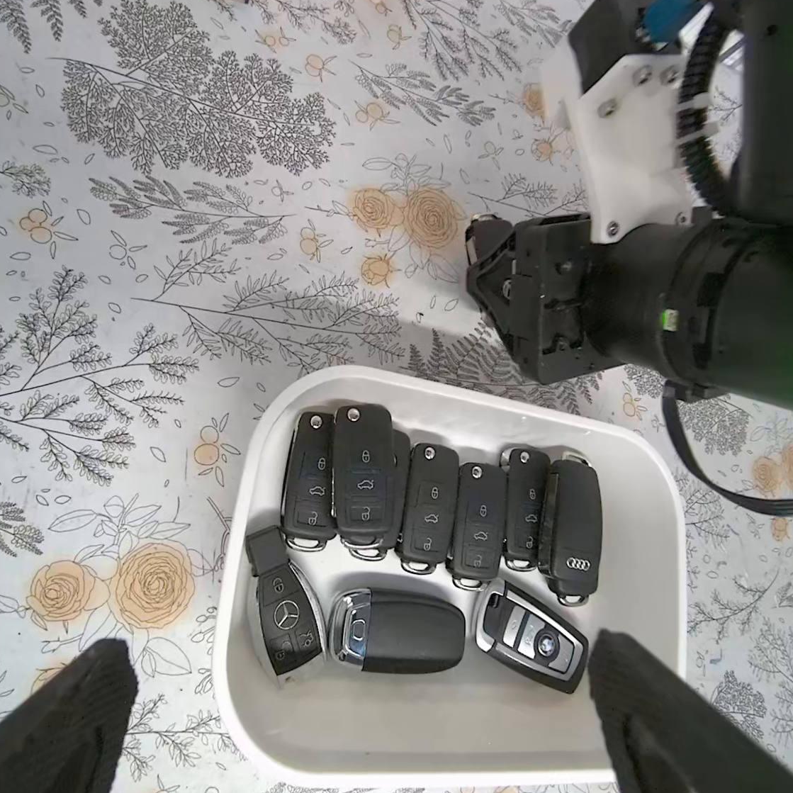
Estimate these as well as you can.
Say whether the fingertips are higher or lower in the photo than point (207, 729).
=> In the photo, the fingertips appear higher than point (207, 729).
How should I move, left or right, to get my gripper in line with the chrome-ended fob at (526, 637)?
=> Right.
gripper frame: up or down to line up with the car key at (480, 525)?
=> The gripper should go down.
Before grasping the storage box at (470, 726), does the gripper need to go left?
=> nope
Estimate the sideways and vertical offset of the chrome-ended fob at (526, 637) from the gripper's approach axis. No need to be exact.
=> You'd move 10 cm right and 16 cm down.
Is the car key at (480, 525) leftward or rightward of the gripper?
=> Looks like right.
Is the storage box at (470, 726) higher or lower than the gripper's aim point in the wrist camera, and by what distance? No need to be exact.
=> Approximately 18 cm down.
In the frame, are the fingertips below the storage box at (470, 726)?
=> Nope.
